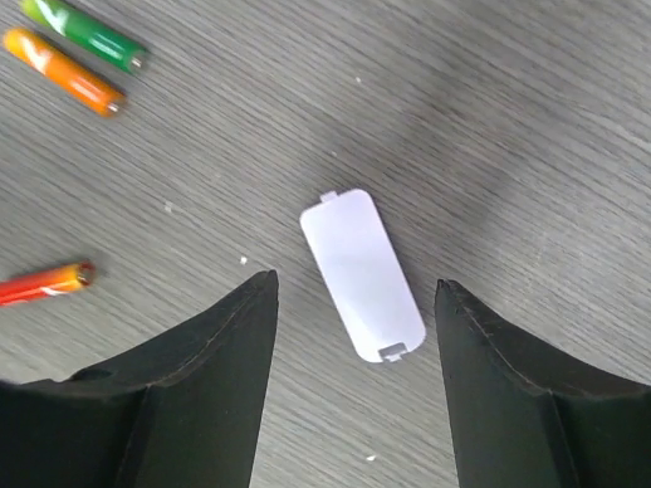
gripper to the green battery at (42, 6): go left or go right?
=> left
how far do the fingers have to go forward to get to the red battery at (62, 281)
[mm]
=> 22 mm
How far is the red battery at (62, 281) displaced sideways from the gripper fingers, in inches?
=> left by 4.4 in
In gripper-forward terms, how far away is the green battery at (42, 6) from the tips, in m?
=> 0.078 m
